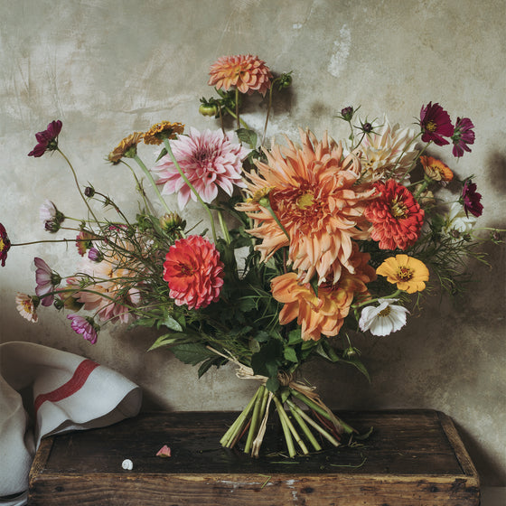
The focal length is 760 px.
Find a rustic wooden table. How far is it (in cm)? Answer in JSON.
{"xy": [242, 479], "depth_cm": 98.4}
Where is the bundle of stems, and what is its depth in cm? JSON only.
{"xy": [290, 422], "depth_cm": 104.5}
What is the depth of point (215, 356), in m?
1.051
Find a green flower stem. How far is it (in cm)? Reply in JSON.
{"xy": [192, 188], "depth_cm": 97.8}
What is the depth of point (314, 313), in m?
0.947
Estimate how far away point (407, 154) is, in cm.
103.7
